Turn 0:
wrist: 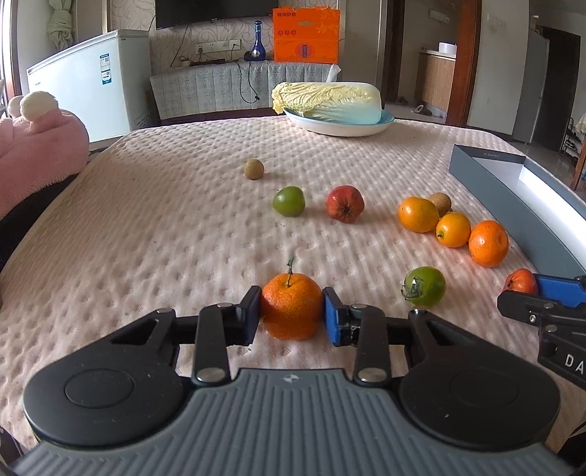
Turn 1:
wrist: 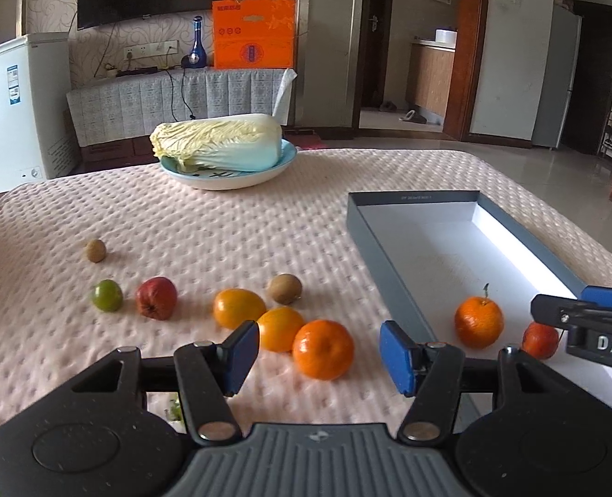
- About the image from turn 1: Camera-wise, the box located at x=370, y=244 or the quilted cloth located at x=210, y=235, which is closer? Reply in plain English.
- Should be the box.
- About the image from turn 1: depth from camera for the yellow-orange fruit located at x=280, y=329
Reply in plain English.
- The yellow-orange fruit located at x=280, y=329 sits about 224mm away.
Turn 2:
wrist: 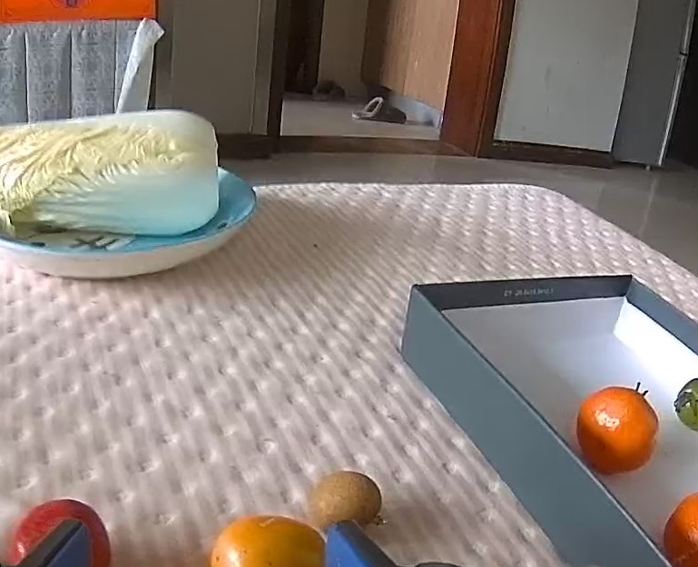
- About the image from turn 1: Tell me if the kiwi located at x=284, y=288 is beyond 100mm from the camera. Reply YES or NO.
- YES
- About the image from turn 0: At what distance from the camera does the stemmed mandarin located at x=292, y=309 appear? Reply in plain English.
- About 129mm.
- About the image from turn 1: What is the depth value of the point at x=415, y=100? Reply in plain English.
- The depth is 3200mm.
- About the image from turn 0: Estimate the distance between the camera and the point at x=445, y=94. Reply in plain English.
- Estimated at 2450mm.
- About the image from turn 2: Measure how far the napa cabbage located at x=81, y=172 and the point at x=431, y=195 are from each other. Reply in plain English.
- approx 341mm
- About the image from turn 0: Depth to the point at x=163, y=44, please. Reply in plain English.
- The depth is 1556mm.
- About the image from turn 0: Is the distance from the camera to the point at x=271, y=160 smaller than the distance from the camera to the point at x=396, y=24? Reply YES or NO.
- YES
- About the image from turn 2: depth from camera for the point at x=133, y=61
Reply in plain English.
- Maybe 1567mm.
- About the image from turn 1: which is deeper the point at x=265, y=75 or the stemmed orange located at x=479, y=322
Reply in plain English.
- The point at x=265, y=75 is the farther one.
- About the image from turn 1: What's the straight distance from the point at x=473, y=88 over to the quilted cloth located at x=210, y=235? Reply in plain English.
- Roughly 2625mm.
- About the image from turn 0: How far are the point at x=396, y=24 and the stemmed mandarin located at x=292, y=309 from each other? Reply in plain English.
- The distance is about 3756mm.
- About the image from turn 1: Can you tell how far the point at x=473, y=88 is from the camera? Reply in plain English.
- It's 2233mm away.
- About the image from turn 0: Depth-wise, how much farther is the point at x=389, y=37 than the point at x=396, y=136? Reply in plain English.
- Roughly 1239mm.
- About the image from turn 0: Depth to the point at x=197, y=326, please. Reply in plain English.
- About 84mm.
